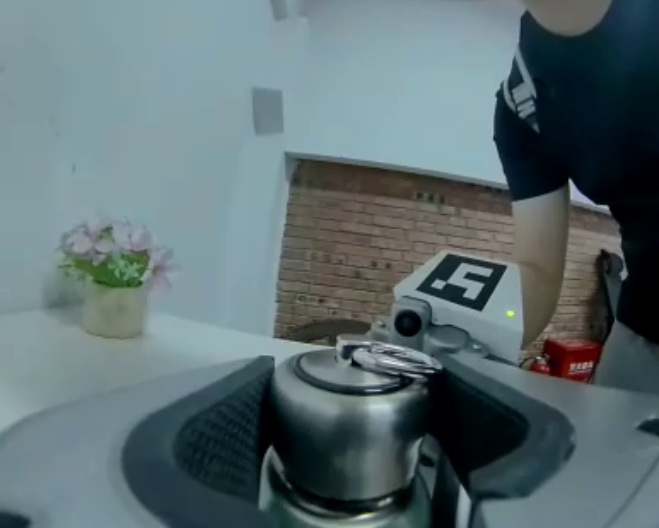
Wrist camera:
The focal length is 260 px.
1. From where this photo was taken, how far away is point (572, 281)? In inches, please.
Roughly 51.5 in from the viewpoint.
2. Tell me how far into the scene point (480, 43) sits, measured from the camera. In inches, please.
The depth is 44.8 in.
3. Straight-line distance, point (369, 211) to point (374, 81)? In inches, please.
I get 28.7 in.
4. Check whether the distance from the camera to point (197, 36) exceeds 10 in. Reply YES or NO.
YES.
